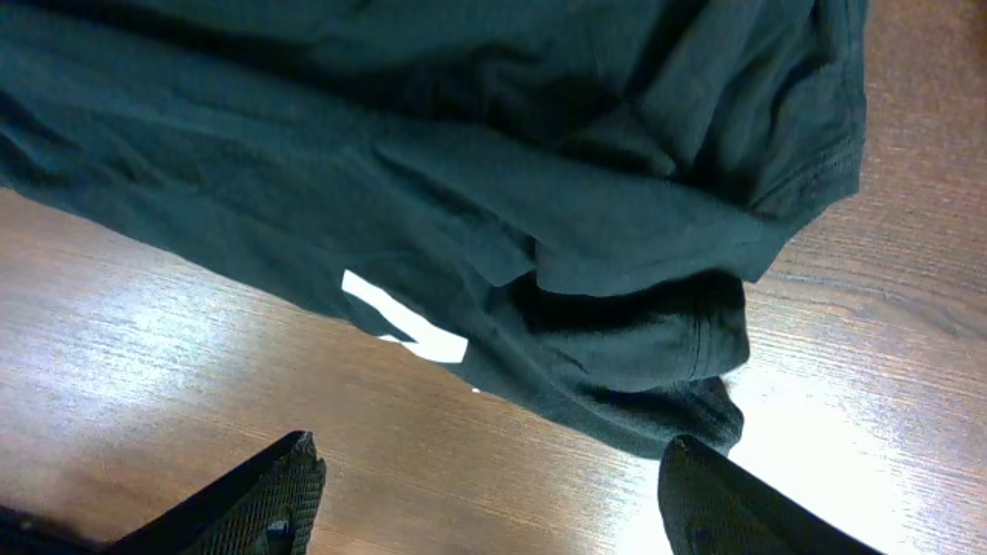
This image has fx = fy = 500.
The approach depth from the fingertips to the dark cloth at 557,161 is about 13.5 centimeters.
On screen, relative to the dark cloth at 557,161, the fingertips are lower.
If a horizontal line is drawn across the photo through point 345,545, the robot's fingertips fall above it.
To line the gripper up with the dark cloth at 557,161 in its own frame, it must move 2.9 centimeters up.
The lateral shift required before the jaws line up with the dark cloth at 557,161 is 2.7 centimeters right.
